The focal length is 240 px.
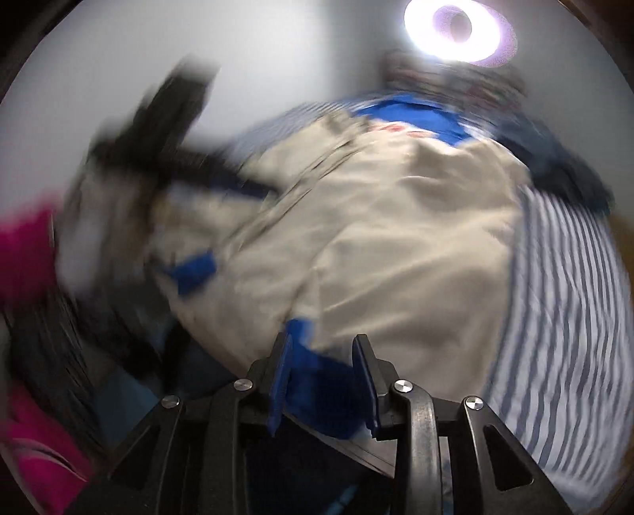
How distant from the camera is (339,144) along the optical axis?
410 millimetres

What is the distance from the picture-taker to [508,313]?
17.4 centimetres

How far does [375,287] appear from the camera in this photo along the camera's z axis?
21.5 cm

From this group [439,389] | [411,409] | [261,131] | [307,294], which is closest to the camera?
[411,409]

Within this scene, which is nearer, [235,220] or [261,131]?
[235,220]

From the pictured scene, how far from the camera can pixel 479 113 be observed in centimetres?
71.1

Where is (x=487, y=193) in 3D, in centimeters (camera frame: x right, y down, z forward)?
(24.1, -11.5, 26.9)

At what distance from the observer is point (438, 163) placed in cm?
31.5

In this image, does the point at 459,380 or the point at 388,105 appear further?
the point at 388,105

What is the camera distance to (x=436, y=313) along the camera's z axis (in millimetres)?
186

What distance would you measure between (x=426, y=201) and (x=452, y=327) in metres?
0.183

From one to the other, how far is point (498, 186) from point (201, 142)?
2.365ft

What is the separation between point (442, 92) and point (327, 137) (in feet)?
3.530

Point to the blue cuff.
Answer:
(317, 380)

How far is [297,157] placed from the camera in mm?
389

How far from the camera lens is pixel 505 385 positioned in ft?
0.460

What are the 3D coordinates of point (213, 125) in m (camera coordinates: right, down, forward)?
(-0.304, -0.437, 0.573)

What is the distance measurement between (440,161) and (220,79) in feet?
2.091
